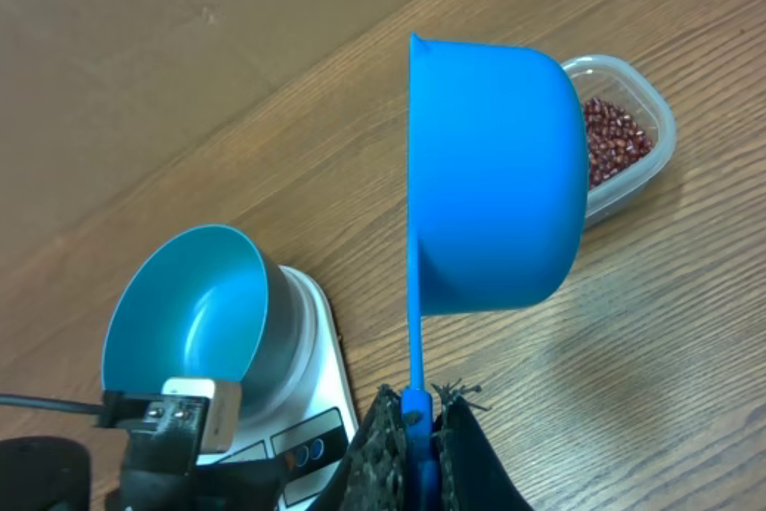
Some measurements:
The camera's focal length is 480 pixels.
To point the jaws dead-on at the smaller blue handled plastic scoop located at <499, 163>, how much should they move horizontally and vertically in the gripper's frame, in cm? Answer in a sentence.
For the TCP to aim directly at the smaller blue handled plastic scoop located at <499, 163>, the required in-plane correction is 1.3 centimetres to the right and 4.5 centimetres up.
Should you shift left or right to be lined up with the scale located at <298, 429>? Answer in a sentence.
Relative to the end effector, the scale located at <298, 429> falls on the left.
Advance the TCP 30 centimetres along its approach direction: would it remain short of the scale located at <298, 429>?
nope
